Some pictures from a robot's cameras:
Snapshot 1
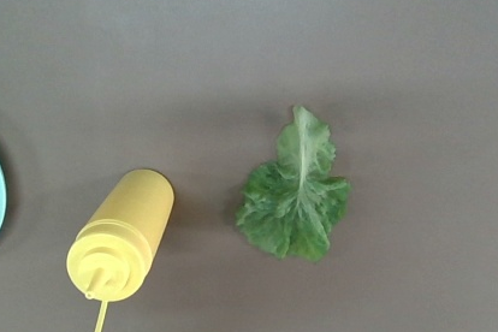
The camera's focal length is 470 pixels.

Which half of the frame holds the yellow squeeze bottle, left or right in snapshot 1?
left

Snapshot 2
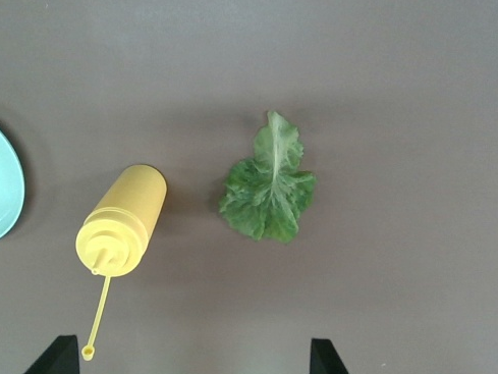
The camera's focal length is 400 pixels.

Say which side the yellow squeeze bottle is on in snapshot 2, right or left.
left

